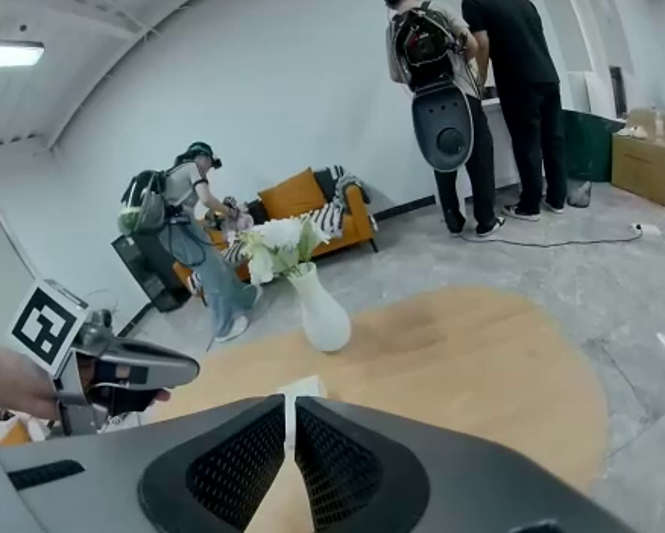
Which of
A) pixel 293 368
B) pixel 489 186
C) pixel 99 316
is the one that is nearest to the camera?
pixel 99 316

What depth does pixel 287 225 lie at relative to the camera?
0.385 metres

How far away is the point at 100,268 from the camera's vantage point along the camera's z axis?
75.47 inches

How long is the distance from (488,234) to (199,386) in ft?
5.747

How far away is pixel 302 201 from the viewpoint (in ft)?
6.257

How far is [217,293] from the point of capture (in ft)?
4.444

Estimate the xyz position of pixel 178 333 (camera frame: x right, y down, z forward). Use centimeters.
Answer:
(-136.0, 59.2, 170.8)

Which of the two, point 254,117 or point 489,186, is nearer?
point 489,186

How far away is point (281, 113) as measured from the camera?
5.669 ft

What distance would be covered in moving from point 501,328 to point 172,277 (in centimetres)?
271.8

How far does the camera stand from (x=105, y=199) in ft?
6.051

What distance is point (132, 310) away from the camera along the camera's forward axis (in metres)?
2.228

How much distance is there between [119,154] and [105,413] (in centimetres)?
282.9

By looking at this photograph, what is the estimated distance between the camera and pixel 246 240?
35.3 cm

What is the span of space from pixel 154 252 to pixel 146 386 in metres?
2.483

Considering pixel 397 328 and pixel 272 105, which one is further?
pixel 272 105

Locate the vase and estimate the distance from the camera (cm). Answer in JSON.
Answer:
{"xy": [322, 313], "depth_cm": 44.6}

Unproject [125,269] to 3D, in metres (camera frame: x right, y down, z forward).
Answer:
(-2.643, -0.001, 2.247)
